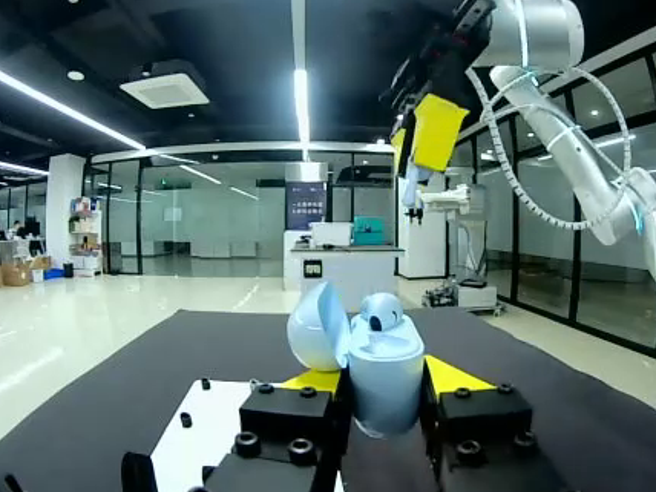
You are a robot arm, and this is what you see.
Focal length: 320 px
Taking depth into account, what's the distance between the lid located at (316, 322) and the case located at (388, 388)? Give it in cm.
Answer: around 3.1 centimeters
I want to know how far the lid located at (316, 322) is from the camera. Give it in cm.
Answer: around 10.2 centimeters
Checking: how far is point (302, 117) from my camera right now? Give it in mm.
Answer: around 4343 millimeters
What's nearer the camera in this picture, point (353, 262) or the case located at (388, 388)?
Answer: the case located at (388, 388)
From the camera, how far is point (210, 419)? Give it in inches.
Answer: around 10.9 inches
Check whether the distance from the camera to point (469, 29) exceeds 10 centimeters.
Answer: yes
